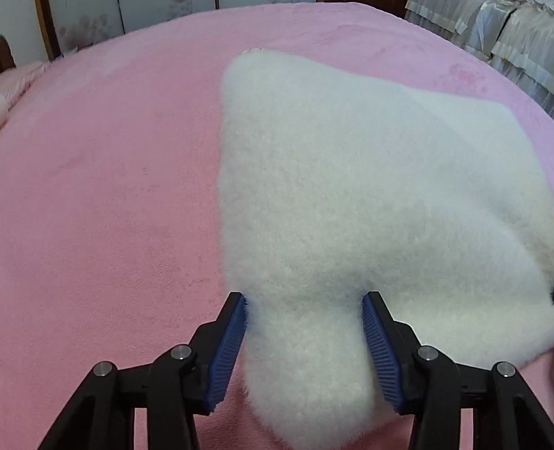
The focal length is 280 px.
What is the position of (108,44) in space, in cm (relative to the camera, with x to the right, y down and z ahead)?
(-77.7, -80.6, 87.6)

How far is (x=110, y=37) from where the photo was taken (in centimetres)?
142.1

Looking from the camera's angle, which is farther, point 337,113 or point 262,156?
point 337,113

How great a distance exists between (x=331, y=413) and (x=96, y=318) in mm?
165

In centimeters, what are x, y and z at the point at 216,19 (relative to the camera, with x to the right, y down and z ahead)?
(-24.2, -75.6, 80.3)

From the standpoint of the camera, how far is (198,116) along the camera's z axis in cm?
30.9

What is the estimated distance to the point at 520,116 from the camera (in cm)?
31.6

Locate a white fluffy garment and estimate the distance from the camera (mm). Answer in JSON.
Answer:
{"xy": [360, 195], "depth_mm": 141}

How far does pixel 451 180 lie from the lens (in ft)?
0.524

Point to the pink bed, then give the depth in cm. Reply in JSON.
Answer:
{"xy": [91, 205], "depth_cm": 22.6}

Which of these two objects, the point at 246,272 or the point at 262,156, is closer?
the point at 246,272

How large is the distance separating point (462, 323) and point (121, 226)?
249 mm

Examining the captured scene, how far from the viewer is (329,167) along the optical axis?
5.94 inches

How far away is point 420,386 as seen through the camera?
5.9 cm

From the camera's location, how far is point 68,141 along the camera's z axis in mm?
331

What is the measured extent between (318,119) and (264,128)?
1.47 inches

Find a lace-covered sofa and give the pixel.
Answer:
[548,29]

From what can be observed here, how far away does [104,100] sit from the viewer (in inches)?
15.92

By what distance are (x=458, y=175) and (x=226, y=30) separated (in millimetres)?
765

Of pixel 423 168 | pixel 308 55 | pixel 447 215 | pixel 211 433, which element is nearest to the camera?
pixel 211 433
